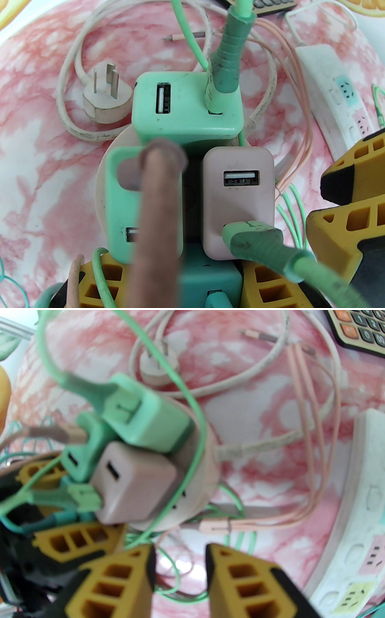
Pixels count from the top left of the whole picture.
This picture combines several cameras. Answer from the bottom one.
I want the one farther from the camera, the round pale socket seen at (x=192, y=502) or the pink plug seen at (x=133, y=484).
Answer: It's the round pale socket.
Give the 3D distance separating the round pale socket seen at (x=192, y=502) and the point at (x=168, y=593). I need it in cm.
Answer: Just about 12.6 centimetres.
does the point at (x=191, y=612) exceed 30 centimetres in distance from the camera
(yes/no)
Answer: No
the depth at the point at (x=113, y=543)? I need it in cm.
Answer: That's 9.7 centimetres.
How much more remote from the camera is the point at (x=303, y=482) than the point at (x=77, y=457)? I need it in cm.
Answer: 2.5 centimetres more distance.
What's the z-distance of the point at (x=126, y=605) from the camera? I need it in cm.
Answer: The depth is 4.5 centimetres.
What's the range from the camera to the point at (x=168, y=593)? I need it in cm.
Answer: Somewhere near 16.7 centimetres.
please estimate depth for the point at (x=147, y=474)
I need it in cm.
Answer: Close to 9.0 centimetres.
